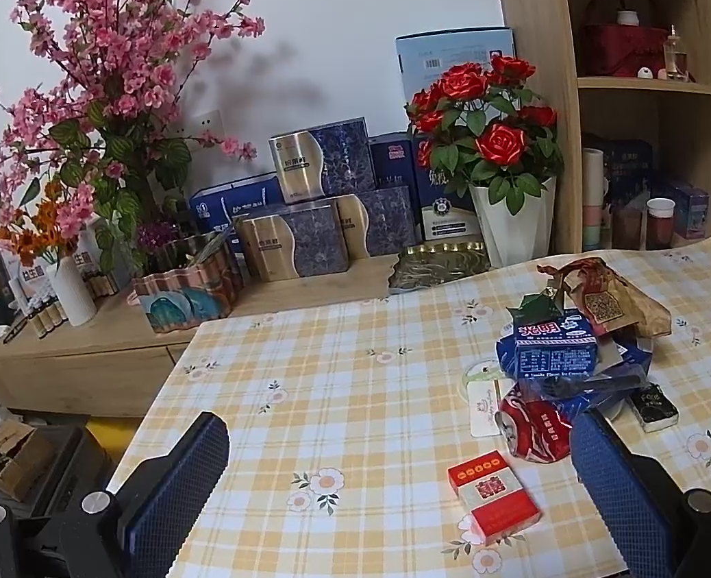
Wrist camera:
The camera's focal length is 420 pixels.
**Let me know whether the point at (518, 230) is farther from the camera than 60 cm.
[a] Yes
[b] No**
[a] Yes

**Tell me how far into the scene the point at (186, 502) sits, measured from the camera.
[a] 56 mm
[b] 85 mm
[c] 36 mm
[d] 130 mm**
[b] 85 mm

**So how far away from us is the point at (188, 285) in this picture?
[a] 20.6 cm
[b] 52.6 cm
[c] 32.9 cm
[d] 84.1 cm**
[d] 84.1 cm

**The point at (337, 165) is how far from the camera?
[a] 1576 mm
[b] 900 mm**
[b] 900 mm

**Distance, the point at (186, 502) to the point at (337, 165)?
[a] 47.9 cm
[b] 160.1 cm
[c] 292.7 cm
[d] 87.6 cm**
[d] 87.6 cm

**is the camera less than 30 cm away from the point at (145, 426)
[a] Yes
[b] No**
[b] No

